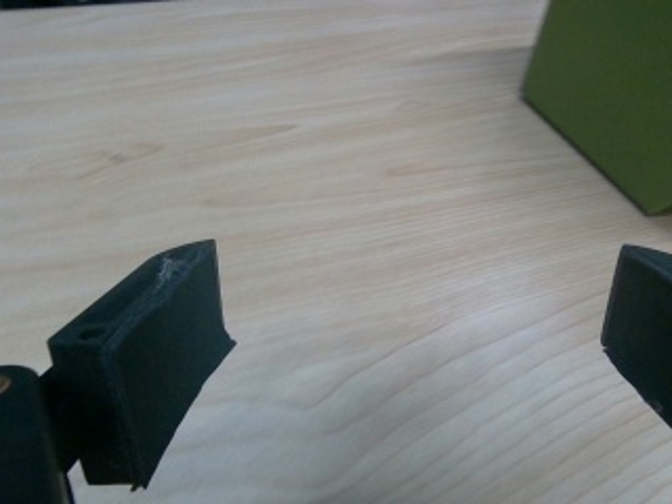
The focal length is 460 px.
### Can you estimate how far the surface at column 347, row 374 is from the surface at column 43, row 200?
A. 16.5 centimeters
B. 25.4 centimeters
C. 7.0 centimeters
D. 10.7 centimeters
A

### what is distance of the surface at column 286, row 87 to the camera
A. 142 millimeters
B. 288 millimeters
B

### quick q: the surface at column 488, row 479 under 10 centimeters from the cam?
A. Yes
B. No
B

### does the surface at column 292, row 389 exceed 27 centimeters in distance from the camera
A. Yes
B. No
B

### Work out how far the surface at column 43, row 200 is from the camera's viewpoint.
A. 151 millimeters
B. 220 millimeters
B

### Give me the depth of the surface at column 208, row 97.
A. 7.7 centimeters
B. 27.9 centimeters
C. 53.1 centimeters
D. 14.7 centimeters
B

